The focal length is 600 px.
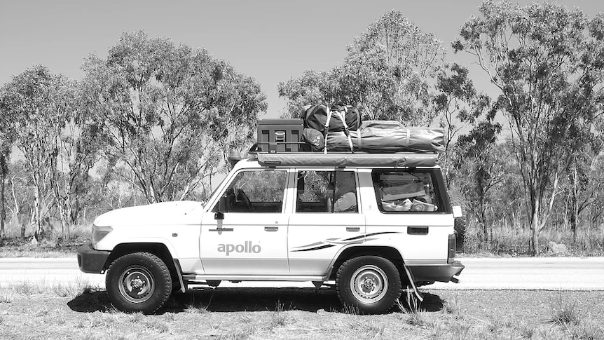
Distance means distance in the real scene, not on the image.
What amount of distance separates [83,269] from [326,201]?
3296mm

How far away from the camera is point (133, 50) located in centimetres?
2320

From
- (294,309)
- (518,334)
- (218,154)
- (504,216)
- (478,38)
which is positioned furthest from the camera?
(504,216)

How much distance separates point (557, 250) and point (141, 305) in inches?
695

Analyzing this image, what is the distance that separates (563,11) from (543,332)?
16303 mm

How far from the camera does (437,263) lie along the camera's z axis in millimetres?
7691

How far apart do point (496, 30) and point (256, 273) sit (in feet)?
54.1

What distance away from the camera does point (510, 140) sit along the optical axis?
28.0 meters

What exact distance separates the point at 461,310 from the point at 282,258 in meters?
2.49

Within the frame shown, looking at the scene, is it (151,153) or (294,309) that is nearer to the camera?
(294,309)

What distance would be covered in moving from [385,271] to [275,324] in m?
1.62

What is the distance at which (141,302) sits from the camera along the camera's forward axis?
771cm

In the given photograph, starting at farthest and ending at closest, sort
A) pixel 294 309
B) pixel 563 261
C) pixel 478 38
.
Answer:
pixel 478 38 → pixel 563 261 → pixel 294 309

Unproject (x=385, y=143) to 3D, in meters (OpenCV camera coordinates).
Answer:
(1.10, -0.35, 7.91)

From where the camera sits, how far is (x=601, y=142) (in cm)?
2244

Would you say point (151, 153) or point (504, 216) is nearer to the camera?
point (151, 153)

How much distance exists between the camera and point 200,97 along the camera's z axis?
80.7ft

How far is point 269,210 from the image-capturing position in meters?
7.87

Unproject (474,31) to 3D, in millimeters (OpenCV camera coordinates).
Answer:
(6118, -4909, 21406)

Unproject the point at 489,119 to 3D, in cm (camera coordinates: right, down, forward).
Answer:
(744, -200, 2389)

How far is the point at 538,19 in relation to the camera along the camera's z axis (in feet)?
66.7

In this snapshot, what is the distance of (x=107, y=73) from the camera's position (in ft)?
74.2
